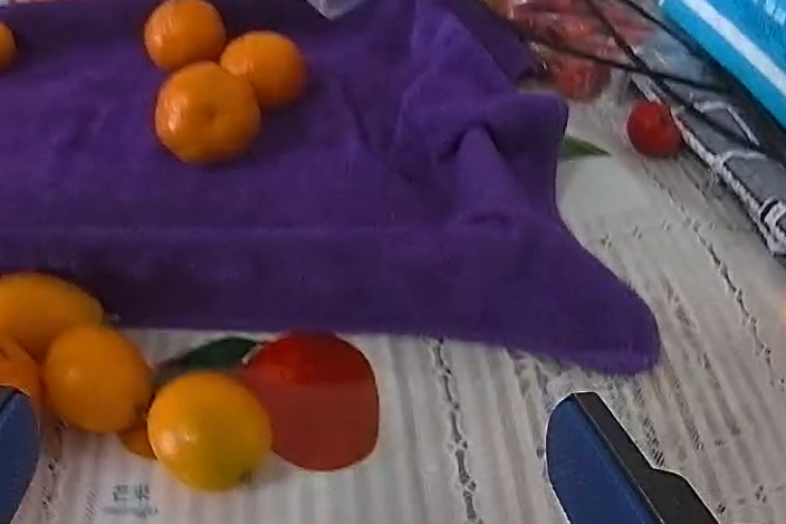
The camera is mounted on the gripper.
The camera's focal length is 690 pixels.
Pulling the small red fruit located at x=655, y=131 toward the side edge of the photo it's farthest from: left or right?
left
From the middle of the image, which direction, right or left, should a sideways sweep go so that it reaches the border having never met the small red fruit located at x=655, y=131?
left
